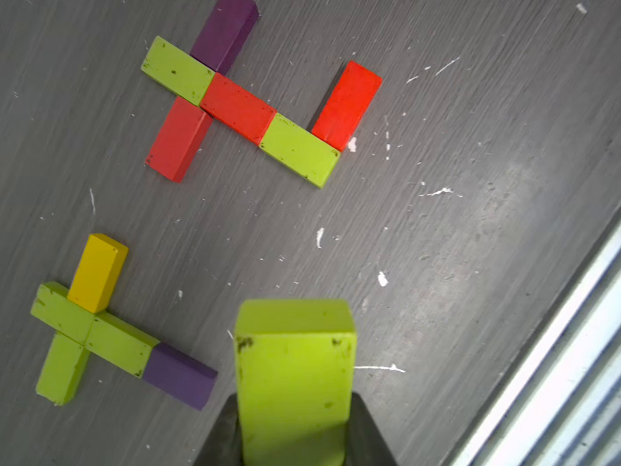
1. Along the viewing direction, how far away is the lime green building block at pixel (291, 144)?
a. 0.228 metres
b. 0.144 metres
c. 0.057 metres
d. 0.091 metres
a.
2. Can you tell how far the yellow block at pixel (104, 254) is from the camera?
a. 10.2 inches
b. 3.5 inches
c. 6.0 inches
a.
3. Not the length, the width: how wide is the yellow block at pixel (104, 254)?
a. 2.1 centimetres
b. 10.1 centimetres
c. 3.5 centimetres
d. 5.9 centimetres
c.
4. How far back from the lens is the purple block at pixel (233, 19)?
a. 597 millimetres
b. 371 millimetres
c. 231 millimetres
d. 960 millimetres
c.
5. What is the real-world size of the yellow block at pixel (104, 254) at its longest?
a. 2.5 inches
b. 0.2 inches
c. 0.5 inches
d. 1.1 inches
a.
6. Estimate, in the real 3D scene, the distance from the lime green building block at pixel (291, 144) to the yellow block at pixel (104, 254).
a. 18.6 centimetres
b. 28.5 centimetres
a.
